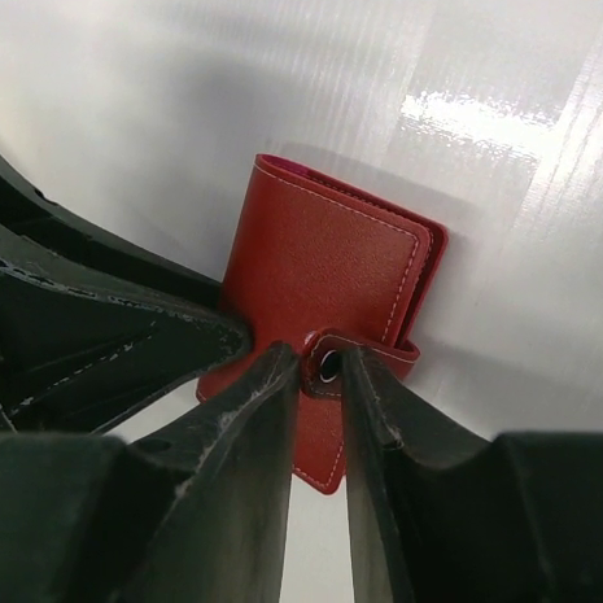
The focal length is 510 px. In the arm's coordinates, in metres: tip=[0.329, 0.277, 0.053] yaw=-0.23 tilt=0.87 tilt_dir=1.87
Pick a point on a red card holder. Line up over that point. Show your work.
Red card holder: pixel (332, 266)
Where the gripper would land: (341, 345)
Error right in the image ≈ -0.008 m
Error up in the image ≈ 0.024 m
Image right, in the arm's axes = (cos(yaw), sin(yaw)) = (cos(-0.23), sin(-0.23)) = (0.974, -0.228)
Image up, in the arm's axes = (-sin(yaw), cos(yaw)) = (0.228, 0.974)
Move = error right · image right + error up · image up = -0.008 · (0.974, -0.228) + 0.024 · (0.228, 0.974) = (-0.002, 0.025) m
New position = tip + move = (0.329, 0.277) + (-0.002, 0.025) = (0.327, 0.302) m
Distance to move = √((-0.002)² + 0.025²) = 0.025 m
Lined up before moving (within 0.02 m)? 0.025 ≥ 0.02, so no
